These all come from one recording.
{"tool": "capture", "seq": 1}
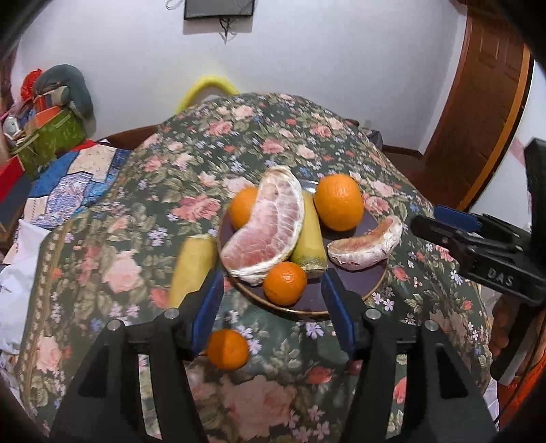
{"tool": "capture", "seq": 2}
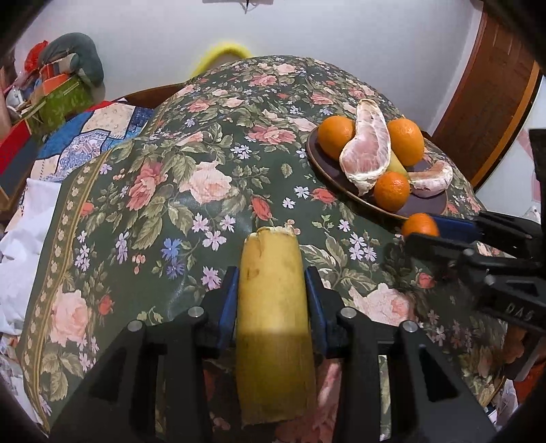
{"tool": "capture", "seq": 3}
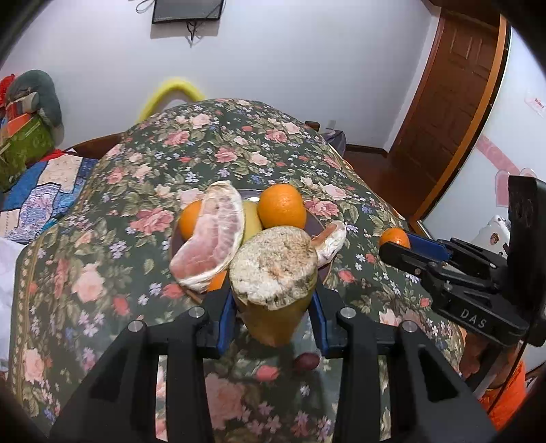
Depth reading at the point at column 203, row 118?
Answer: 0.468 meters from the camera.
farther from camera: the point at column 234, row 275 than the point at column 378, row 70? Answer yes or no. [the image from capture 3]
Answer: No.
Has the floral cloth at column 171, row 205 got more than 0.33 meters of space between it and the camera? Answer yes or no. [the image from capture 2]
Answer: No.
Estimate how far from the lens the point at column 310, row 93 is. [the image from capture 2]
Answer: I'd say 0.376 meters.
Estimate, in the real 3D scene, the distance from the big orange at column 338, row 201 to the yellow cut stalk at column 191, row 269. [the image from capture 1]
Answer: ~0.158 meters
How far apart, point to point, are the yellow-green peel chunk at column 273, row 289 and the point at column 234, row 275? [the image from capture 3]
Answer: Around 0.018 meters, point to point.
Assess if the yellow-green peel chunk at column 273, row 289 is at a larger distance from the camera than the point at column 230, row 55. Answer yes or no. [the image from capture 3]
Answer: No.
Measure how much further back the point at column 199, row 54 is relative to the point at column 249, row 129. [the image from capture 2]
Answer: by 0.696 meters
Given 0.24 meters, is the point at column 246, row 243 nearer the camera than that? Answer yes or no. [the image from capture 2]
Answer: Yes.
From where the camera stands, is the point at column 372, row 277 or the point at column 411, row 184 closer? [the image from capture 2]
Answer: The point at column 372, row 277 is nearer the lens.
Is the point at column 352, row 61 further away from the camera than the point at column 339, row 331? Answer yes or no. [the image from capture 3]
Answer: Yes.
